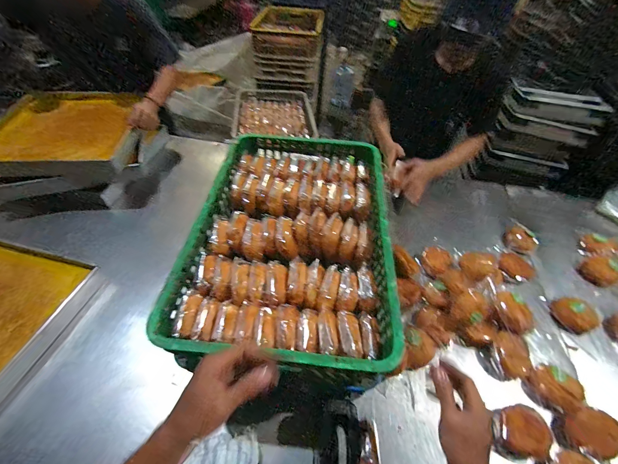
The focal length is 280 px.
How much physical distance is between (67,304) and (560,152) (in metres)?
1.811

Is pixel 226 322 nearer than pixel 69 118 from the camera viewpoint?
Yes

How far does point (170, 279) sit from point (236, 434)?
34.4 centimetres

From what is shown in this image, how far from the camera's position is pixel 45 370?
64.3cm

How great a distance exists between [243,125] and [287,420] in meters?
1.238

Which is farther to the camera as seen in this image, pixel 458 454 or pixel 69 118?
pixel 69 118

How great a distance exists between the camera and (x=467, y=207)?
1052 millimetres

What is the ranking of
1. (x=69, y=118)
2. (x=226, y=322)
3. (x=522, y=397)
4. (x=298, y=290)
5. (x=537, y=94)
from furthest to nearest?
(x=537, y=94), (x=69, y=118), (x=522, y=397), (x=298, y=290), (x=226, y=322)

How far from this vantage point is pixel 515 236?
883 mm

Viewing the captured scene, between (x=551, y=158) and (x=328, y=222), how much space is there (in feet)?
3.951

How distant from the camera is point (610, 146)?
1.111 metres

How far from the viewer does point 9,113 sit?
0.879 metres

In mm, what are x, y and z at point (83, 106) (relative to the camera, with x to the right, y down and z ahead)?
(-818, -456, 1023)

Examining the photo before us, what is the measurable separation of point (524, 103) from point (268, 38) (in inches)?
57.79

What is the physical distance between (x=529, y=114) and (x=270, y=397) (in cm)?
150.1

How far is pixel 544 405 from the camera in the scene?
606 mm

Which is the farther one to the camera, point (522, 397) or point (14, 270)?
point (14, 270)

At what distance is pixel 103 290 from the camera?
0.770 m

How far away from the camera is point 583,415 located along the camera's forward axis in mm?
579

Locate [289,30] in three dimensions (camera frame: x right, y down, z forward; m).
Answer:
(-0.123, -1.239, 1.734)

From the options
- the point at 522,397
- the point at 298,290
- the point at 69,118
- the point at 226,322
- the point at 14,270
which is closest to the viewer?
the point at 226,322

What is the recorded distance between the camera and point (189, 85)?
80.91 inches

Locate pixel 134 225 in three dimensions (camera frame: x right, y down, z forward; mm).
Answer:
(-659, -24, 1063)
